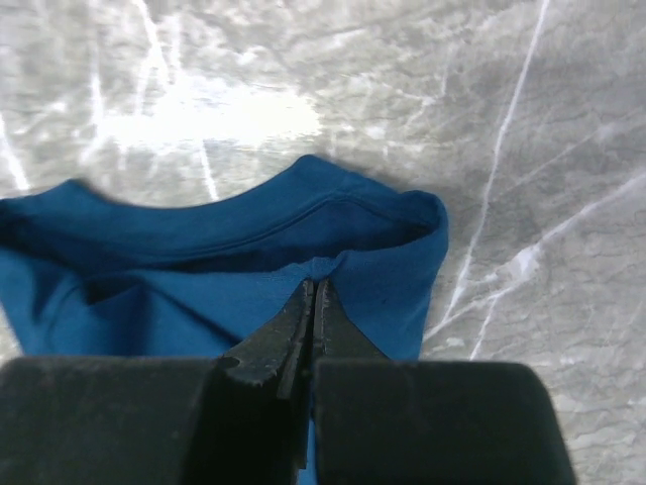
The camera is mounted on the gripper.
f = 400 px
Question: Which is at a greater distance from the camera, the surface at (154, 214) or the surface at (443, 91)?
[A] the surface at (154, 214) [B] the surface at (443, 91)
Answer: [A]

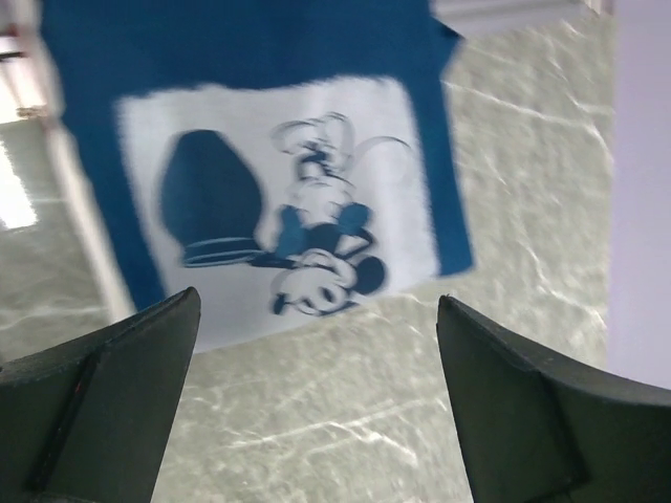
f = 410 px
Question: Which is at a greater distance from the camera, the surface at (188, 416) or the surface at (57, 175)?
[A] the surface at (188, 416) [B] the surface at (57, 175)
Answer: [A]

